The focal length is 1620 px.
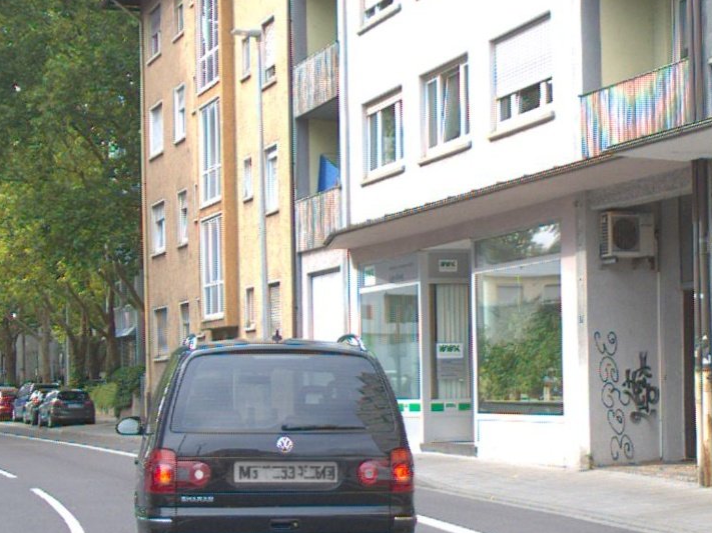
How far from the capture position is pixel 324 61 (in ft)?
110

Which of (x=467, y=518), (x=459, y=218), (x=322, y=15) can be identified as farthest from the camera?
(x=322, y=15)

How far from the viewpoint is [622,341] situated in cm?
2246

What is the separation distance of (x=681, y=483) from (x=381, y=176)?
40.8 ft

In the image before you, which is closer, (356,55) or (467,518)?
(467,518)

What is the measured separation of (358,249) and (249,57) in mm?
9558

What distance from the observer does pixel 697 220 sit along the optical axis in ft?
63.8

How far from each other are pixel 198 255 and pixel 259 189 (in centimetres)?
614

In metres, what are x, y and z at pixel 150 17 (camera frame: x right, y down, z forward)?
(-6.14, -7.10, 49.34)

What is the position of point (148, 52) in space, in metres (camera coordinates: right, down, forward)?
(-6.20, -6.11, 49.35)

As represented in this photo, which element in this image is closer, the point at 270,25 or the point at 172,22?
the point at 270,25

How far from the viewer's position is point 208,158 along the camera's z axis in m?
41.6

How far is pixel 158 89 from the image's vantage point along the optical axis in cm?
4817

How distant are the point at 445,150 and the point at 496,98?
7.84 ft

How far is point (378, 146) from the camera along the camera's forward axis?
31449mm

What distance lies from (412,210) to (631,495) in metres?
10.7

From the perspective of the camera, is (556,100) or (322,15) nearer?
(556,100)

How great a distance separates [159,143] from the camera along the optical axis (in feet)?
159

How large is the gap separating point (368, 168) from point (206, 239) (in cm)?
1139

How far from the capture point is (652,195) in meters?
20.9

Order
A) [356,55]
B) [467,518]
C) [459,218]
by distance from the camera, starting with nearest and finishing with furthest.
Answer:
[467,518] < [459,218] < [356,55]

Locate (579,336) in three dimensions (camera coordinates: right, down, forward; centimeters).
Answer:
(316, 94, 2277)

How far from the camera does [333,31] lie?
1409 inches
